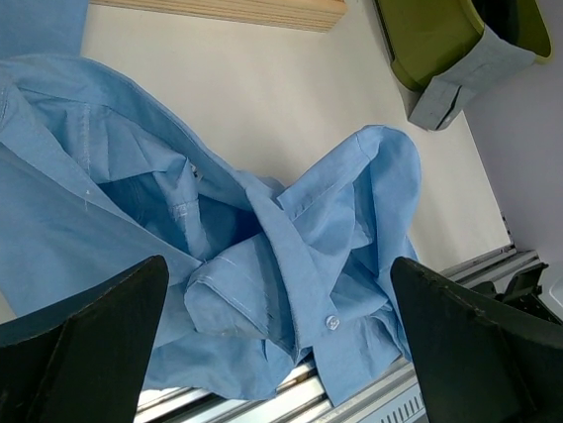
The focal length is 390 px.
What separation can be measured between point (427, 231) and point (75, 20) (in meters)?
0.546

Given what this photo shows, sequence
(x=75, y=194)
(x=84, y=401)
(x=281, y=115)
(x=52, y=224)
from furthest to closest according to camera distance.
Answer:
(x=281, y=115), (x=52, y=224), (x=75, y=194), (x=84, y=401)

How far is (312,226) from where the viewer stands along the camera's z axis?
348 millimetres

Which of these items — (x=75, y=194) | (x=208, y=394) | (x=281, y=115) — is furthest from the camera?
(x=281, y=115)

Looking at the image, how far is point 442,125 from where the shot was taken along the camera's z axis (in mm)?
707

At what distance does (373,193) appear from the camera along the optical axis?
38.7 cm

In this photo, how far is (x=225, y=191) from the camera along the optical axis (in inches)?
12.36

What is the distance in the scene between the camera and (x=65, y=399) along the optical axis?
81 millimetres

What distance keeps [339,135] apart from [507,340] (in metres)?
0.517

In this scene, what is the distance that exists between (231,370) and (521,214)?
0.708 meters

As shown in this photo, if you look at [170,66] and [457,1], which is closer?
[170,66]

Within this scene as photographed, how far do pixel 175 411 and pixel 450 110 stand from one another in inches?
24.89

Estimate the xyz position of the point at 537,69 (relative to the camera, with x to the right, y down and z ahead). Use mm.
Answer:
(497, -274, 735)

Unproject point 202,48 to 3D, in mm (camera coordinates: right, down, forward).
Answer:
(-99, -203, 483)

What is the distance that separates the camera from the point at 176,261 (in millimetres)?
264

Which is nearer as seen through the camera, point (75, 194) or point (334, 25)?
point (75, 194)

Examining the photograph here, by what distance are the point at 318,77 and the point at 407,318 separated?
1.661ft

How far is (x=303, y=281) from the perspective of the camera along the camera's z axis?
300 millimetres

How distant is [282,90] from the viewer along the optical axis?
21.03 inches

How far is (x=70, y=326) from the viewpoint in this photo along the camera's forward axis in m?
0.083

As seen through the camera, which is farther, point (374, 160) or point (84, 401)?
point (374, 160)

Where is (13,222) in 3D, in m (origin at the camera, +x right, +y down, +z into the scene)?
(-0.182, 0.007, 0.262)

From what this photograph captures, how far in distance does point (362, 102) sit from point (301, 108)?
0.132 m
